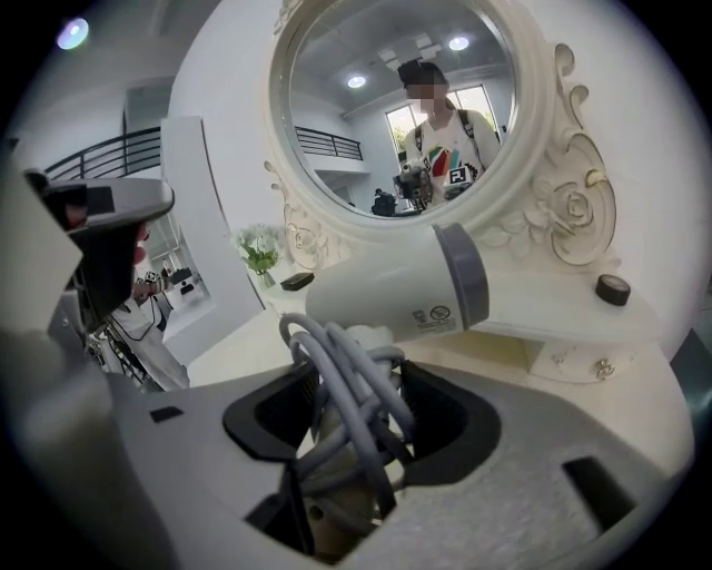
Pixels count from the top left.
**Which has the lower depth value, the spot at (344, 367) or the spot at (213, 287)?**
The spot at (344, 367), it seems.

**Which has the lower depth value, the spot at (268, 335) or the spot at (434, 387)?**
The spot at (434, 387), it seems.

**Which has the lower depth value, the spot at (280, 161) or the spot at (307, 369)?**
The spot at (307, 369), it seems.

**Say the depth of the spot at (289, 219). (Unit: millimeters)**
The camera is 408 millimeters from the spot at (289, 219).

